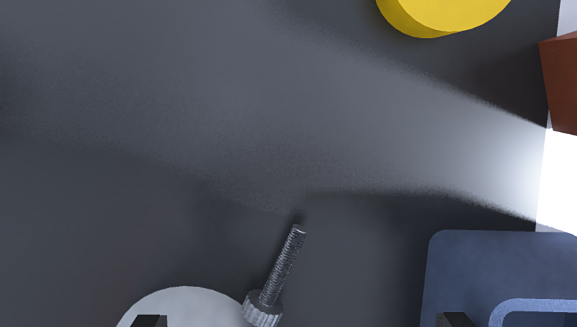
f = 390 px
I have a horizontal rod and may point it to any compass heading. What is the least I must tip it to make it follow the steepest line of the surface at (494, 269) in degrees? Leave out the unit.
90
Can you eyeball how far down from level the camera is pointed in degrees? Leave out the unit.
77
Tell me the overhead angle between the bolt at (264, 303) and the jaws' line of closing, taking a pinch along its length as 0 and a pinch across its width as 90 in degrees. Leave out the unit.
67
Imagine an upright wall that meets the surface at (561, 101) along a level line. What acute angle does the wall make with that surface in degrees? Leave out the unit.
0
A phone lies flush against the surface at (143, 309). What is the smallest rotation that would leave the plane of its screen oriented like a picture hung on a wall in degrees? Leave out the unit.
0
